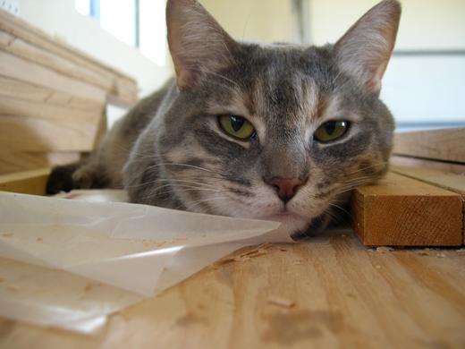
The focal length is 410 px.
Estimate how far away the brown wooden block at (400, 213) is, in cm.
16.1
